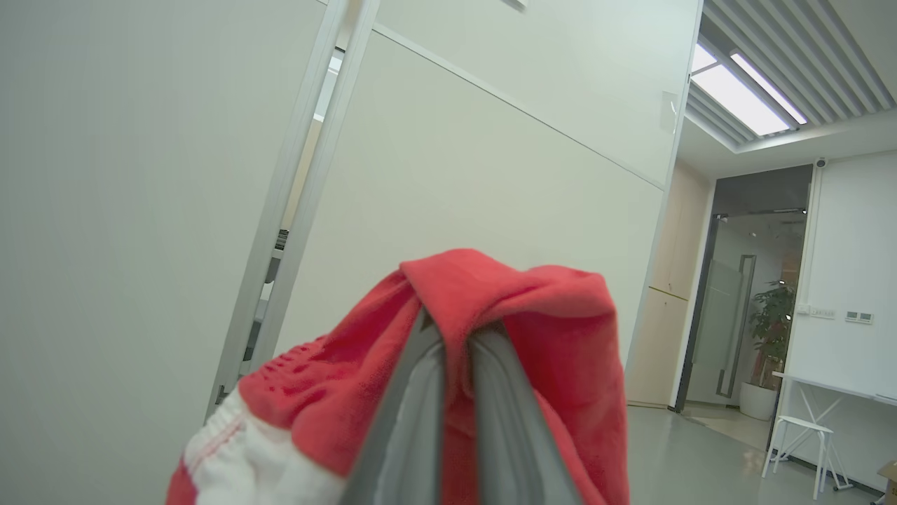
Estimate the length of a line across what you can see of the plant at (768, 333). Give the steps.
Actual size ≈ 118.2 cm
Edges: (760, 387), (776, 281)
Size in pixels = sqrt((776 - 760)^2 + (387 - 281)^2) = 107 px
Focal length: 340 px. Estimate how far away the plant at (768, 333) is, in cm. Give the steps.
Distance = focal length * actual size / size in pixels = 340 * 118.2 / 107 = 375.6 cm
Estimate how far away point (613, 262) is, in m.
1.01
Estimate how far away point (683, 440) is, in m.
2.54
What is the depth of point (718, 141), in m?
2.96
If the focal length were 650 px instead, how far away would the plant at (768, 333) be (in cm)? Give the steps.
Distance = focal length * actual size / size in pixels = 650 * 118.2 / 107 = 718.0 cm
